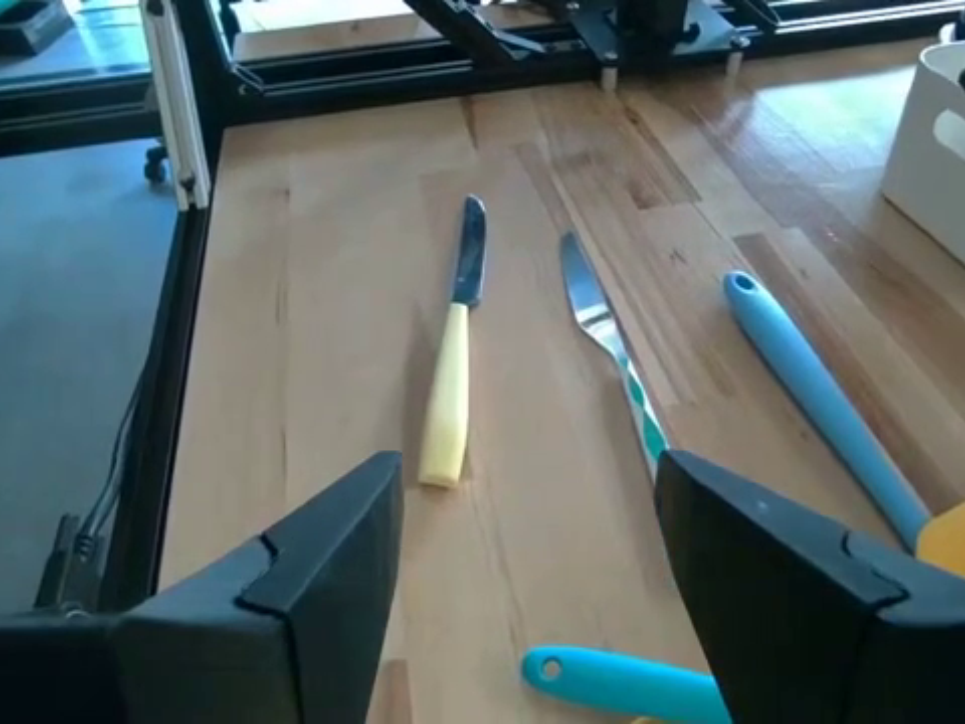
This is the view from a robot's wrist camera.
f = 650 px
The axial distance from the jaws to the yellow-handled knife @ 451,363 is 20.4 centimeters.
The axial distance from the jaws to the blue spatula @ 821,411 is 17.2 centimeters.
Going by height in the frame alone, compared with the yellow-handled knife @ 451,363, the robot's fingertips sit lower.
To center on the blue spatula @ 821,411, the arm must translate right.
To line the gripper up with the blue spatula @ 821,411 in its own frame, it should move 14.4 centimeters right and 6.9 centimeters down.
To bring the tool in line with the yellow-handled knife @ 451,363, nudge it left.
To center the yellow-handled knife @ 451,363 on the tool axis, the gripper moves 2.5 centimeters left and 5.8 centimeters down.
